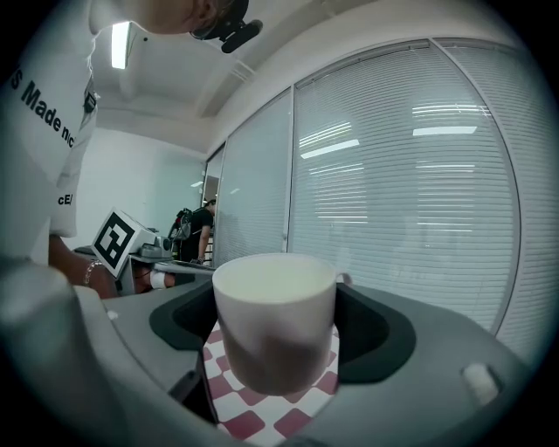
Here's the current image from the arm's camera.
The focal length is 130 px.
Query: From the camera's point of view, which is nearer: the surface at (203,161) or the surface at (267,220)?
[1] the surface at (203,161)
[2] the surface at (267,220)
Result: [2]
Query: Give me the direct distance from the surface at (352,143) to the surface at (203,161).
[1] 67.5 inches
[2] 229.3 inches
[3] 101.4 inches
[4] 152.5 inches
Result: [3]
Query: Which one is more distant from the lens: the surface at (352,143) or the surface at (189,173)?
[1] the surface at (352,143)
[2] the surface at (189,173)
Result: [2]
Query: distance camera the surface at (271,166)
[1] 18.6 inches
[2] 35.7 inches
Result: [2]
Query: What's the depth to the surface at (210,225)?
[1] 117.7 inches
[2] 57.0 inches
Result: [2]
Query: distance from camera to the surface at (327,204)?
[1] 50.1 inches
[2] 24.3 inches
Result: [2]
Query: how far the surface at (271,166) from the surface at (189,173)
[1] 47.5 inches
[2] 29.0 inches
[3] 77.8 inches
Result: [3]
